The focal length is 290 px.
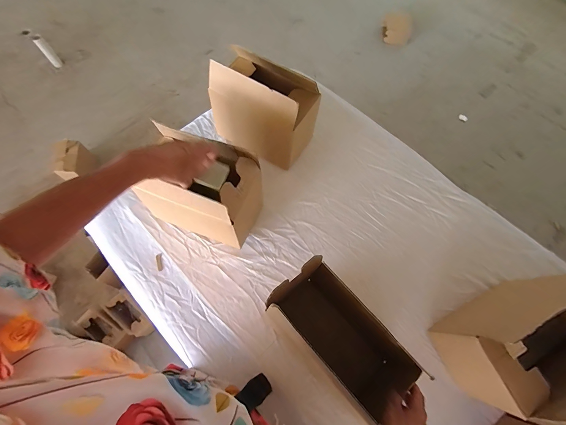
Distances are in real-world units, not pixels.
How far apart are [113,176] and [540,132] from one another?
7.634 feet

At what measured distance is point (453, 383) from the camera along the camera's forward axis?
0.577 meters

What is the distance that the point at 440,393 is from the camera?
1.898ft

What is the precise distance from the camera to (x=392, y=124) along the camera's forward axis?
1.754 metres

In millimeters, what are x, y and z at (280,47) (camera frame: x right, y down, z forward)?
(-19, -1094, 1898)

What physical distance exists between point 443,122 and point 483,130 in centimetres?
24.9

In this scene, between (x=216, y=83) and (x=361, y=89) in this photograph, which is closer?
(x=216, y=83)

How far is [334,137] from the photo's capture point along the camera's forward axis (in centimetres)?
81.5

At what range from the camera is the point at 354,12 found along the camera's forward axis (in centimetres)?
203.7

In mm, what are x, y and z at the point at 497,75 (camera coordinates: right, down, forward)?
(1476, -940, 1971)

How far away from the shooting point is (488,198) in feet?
5.415

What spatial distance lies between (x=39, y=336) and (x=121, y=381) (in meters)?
0.107

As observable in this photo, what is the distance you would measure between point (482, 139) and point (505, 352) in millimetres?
1679

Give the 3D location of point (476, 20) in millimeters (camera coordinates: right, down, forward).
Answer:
(1467, -1456, 2171)

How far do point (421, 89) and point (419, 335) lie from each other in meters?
1.684

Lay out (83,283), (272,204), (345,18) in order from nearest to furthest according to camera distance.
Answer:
(272,204) < (83,283) < (345,18)

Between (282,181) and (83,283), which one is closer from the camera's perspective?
(282,181)

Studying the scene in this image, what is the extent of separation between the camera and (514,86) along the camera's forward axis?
6.353 ft

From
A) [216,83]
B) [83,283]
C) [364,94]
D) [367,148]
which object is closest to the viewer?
[216,83]

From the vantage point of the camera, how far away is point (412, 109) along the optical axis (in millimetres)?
1780

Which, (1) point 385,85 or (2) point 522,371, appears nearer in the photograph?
(2) point 522,371

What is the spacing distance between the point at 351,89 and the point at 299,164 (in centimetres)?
126.8

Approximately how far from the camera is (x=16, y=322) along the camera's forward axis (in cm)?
25.0
